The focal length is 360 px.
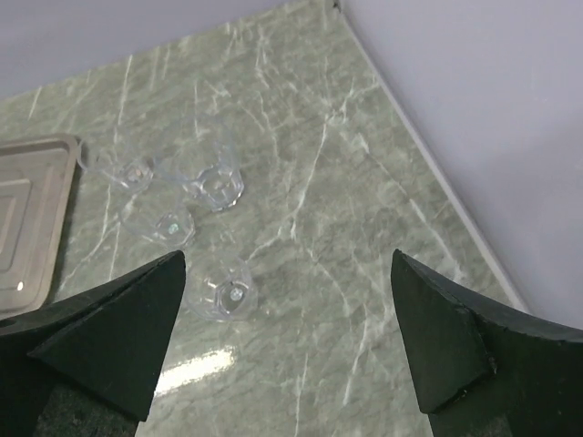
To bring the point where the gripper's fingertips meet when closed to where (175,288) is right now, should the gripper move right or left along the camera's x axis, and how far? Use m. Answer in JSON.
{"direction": "left", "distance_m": 0.042}

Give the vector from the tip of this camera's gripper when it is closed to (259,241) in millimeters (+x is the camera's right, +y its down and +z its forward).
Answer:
(-40, 11, 264)

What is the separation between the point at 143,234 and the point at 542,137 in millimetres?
421

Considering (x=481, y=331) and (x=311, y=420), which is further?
(x=311, y=420)

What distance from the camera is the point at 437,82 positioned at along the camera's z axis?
40.3 cm

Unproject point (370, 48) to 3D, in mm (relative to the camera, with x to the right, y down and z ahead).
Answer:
(110, -256, 545)

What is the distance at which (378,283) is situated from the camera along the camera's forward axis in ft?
1.245

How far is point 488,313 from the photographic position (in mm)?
83

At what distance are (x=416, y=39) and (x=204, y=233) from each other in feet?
1.099

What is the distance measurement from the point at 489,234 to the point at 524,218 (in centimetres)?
6.1

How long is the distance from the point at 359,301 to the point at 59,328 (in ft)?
1.074

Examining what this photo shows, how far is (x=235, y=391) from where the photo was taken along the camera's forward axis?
1.159 feet

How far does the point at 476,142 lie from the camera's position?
0.371 m

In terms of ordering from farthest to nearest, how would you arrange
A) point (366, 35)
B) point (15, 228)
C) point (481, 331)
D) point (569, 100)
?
point (366, 35) > point (15, 228) > point (569, 100) > point (481, 331)

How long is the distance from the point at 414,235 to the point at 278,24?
0.392m

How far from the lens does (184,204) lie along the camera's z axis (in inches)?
17.50

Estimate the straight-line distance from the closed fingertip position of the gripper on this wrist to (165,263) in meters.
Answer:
0.047

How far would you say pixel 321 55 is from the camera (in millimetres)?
519

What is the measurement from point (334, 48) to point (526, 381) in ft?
1.761

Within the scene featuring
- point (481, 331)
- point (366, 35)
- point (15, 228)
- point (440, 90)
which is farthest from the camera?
point (366, 35)

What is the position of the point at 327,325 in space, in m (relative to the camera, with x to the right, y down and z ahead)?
(0.030, 0.112, 0.368)

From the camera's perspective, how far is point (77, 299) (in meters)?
0.093

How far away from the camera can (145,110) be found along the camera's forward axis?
51.4cm

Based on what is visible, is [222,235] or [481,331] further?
[222,235]

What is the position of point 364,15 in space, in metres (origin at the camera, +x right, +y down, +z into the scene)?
(0.098, -0.295, 0.524)

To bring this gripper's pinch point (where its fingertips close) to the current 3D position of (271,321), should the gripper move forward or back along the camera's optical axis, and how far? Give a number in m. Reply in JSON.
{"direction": "forward", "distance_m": 0.227}

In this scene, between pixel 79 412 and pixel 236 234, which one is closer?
pixel 79 412
